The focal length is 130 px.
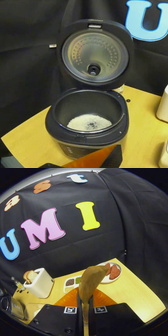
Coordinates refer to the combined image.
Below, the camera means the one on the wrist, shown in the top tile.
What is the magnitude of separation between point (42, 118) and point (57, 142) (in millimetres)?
296

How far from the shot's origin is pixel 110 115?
1.400 ft

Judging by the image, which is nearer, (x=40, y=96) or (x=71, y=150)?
(x=71, y=150)

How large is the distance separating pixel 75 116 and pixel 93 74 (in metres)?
0.183

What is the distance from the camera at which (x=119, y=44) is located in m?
0.327

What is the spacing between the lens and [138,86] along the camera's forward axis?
2.637 feet

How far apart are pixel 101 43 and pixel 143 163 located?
43.0 cm

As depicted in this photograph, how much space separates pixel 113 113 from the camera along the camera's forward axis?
0.405 meters

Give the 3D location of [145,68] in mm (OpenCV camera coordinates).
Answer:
(378, -112, 729)

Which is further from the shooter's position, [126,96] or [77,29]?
[126,96]

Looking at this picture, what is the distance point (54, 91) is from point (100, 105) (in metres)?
0.761

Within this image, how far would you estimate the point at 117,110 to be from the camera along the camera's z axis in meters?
0.380

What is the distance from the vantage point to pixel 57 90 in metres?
1.159

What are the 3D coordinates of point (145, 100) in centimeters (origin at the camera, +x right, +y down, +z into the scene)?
(33.2, 10.4, 64.7)

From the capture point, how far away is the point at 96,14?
0.810 metres

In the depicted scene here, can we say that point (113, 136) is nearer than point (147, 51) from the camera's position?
Yes

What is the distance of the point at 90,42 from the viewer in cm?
35.6
